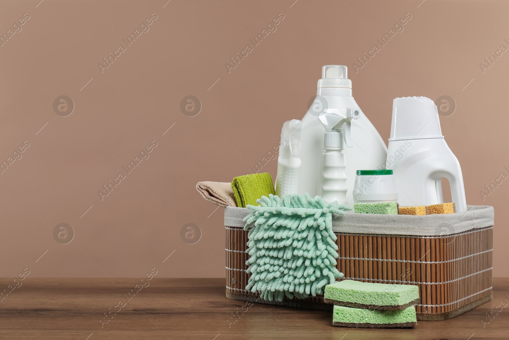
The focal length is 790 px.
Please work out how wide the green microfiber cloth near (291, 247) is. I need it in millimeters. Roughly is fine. Approximately 122 millimetres
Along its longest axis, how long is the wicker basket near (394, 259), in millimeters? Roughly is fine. Approximately 321 millimetres
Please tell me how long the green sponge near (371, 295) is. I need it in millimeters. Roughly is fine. Approximately 109 millimetres
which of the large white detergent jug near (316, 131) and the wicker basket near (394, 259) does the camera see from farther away The large white detergent jug
